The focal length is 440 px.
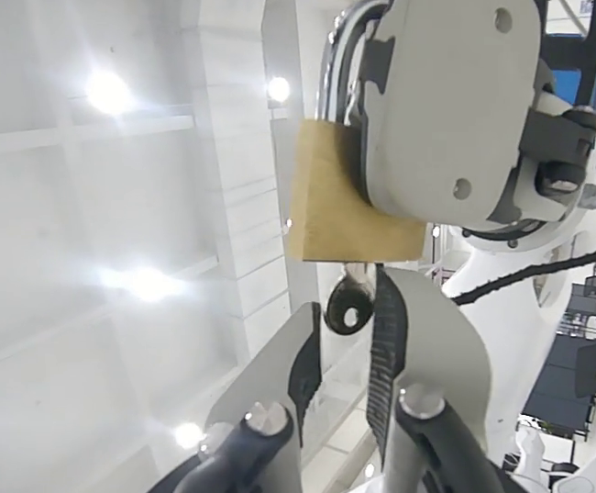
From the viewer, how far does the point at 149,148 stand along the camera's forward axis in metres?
3.714

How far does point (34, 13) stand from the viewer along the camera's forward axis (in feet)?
9.683

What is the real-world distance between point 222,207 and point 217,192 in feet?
0.442

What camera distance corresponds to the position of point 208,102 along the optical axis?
388.5cm

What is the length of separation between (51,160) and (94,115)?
44.3cm

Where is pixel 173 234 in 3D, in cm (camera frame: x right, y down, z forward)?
(-105.6, -11.4, 396.8)

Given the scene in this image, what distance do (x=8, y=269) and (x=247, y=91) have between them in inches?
97.69

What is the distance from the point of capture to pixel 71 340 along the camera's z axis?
3.314m

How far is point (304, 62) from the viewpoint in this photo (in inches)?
193.88

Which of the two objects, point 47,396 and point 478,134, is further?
point 47,396

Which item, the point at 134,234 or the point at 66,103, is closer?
the point at 66,103

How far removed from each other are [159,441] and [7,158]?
2641mm

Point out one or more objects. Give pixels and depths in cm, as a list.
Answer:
- key (352, 308): 13.5 cm

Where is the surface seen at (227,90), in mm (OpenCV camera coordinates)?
(-574, -1365, 4031)

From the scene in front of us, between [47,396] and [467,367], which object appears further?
[47,396]

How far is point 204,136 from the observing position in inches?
156.24

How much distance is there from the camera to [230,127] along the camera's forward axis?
13.345 ft

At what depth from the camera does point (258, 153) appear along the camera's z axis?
14.420 feet
